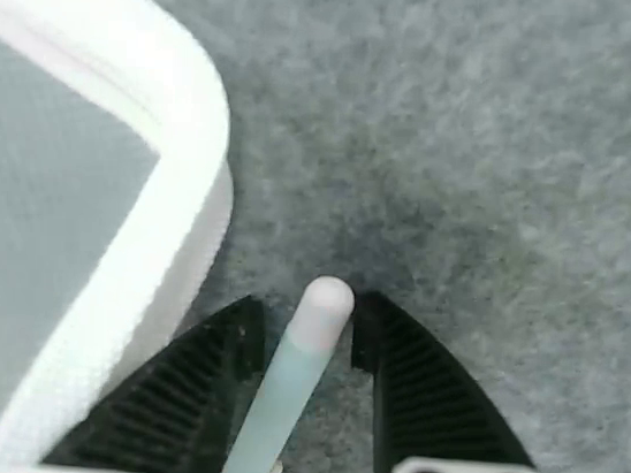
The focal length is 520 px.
Can you tell how far the pale blue-white pen at [299, 360] is from the camera? Answer in cm. Roughly is fine. Answer in a sentence.
The estimated depth of the pale blue-white pen at [299, 360] from the camera is 12 cm.

If I'm looking through this camera, how far away is the spot at pixel [250, 332]? Answer in cm. Roughly is fine. Answer in a sentence.
The z-distance from the camera to the spot at pixel [250, 332] is 11 cm.

Which is further into the scene, the spot at pixel [621, 404] or the spot at pixel [387, 241]? Answer in a sentence.
Of the spot at pixel [621, 404] and the spot at pixel [387, 241], the one sitting further away is the spot at pixel [621, 404].

Can you tell how far the spot at pixel [51, 411] is from the camera? Answer in cm. Roughly is fine. Answer in a sentence.
The photo places the spot at pixel [51, 411] at a depth of 9 cm.

